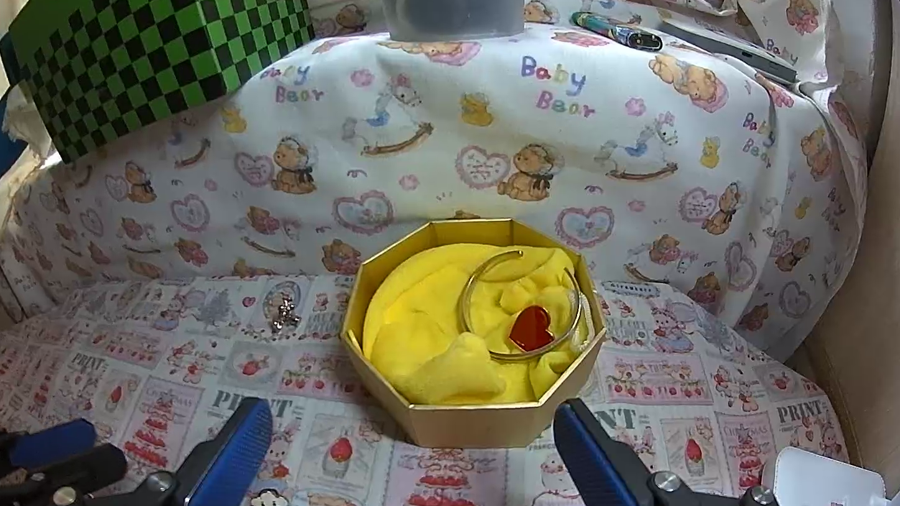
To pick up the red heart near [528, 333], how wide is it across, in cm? ~2.0 cm
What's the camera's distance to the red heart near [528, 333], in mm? ~171 mm
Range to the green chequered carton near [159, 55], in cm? ~12.8 cm
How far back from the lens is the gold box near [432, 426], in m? ~0.146 m
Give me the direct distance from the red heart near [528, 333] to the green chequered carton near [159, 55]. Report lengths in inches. ~9.0 in
